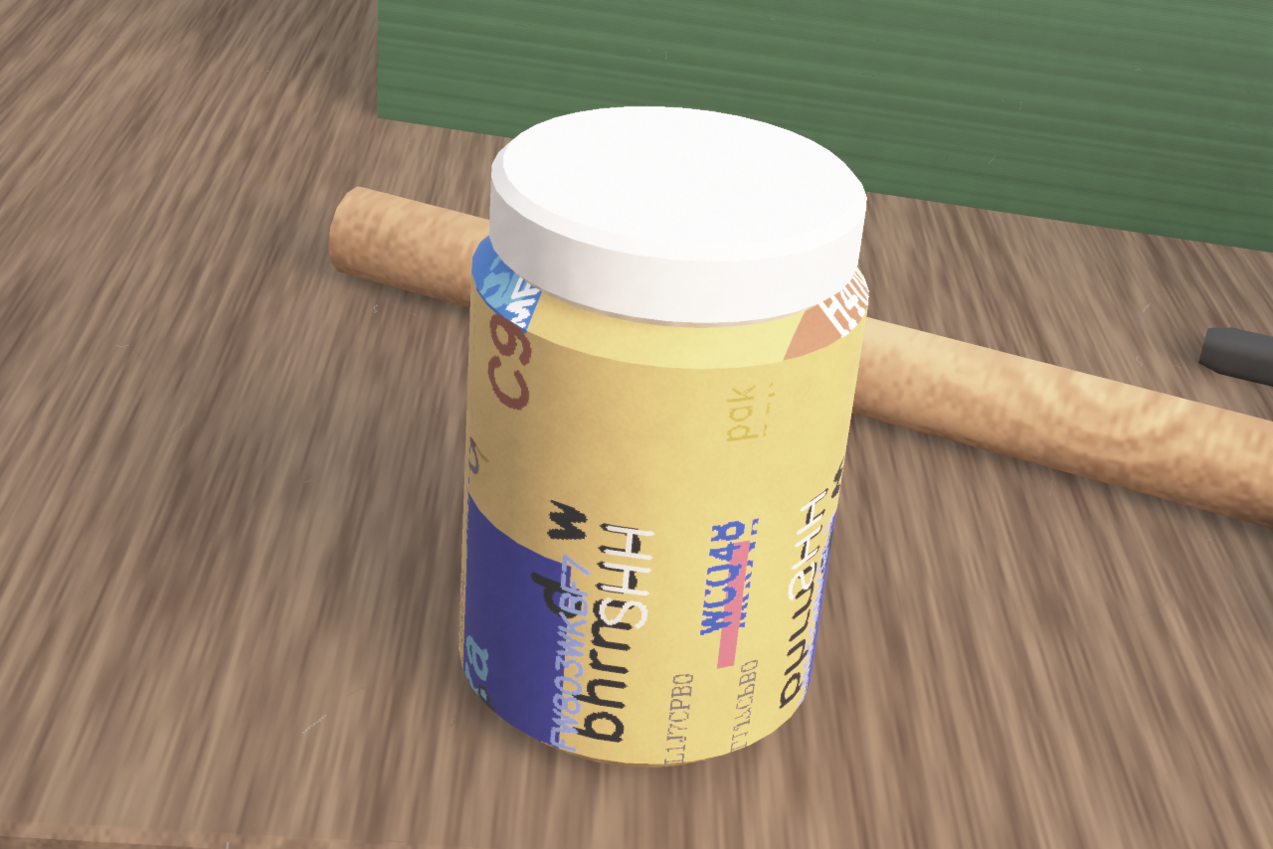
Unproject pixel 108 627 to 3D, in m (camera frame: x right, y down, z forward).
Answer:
(-0.107, 0.041, 0.377)

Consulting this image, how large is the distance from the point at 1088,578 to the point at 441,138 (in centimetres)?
29.2

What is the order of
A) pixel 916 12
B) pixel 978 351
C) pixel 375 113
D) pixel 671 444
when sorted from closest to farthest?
pixel 671 444, pixel 978 351, pixel 916 12, pixel 375 113

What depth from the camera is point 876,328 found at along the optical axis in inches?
18.29

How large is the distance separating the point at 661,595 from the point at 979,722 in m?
0.09

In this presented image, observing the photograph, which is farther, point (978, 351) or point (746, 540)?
point (978, 351)

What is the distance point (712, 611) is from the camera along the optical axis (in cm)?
32.9

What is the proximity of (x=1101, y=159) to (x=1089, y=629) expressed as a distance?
230 millimetres

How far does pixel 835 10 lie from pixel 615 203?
11.65 inches

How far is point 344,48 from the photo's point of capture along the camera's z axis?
691 millimetres

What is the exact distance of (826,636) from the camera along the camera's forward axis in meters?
0.39

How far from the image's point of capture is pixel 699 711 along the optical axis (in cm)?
34.0

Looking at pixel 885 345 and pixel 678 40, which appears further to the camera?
pixel 678 40

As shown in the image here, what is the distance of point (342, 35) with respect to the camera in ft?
2.31

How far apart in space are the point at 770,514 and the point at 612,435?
1.32 inches

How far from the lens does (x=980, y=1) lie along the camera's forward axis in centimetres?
57.1

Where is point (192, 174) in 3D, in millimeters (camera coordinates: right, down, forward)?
(-139, -78, 579)

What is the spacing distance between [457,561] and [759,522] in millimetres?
104

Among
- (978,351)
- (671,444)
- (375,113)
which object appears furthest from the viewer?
(375,113)

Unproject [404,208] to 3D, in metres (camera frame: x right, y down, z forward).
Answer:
(-0.063, -0.059, 0.507)

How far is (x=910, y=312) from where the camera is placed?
532mm

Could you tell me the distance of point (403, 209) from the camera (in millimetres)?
506
